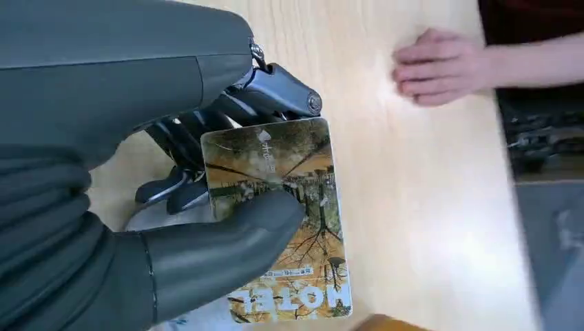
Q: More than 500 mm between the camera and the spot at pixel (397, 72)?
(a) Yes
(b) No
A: b
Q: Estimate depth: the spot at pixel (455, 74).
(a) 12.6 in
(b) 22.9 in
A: a
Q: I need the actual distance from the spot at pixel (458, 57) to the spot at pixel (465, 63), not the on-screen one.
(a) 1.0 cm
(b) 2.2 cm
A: a
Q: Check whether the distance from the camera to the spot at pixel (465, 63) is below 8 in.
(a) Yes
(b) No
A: b
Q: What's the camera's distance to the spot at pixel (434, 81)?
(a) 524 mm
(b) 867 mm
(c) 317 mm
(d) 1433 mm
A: c
